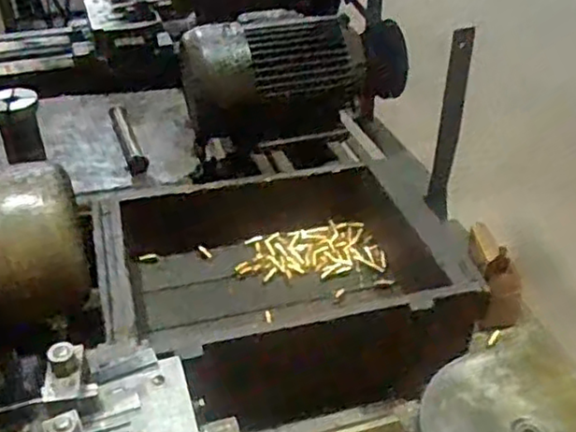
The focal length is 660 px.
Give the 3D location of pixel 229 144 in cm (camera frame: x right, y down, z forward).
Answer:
(-9.1, -11.2, 103.8)

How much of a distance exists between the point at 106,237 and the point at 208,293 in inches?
6.12

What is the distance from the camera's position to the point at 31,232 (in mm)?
668

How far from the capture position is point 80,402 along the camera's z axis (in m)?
0.515

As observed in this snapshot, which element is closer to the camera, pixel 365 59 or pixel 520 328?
pixel 520 328

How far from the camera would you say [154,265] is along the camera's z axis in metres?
0.927

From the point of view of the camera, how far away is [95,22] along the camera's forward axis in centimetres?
119.9

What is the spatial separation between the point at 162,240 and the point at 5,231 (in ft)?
1.006

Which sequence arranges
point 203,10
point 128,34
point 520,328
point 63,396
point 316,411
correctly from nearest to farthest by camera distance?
point 63,396
point 316,411
point 520,328
point 128,34
point 203,10

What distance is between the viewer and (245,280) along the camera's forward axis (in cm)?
90.3

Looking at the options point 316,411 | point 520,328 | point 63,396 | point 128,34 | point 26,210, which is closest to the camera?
point 63,396

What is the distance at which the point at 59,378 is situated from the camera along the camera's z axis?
506 mm

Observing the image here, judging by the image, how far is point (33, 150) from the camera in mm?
961

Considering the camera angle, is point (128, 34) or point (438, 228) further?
point (128, 34)

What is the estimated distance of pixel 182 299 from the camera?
0.876 m

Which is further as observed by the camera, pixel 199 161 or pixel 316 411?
pixel 199 161

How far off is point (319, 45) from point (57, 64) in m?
0.538

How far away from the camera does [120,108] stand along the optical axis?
107.6 centimetres

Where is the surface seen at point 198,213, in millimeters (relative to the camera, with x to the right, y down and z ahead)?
(-131, -3, 973)

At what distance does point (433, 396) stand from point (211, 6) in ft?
3.068

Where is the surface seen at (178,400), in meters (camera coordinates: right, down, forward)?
(-0.089, 0.149, 0.535)

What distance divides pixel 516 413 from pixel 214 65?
2.100 ft

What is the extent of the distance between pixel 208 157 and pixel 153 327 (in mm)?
302
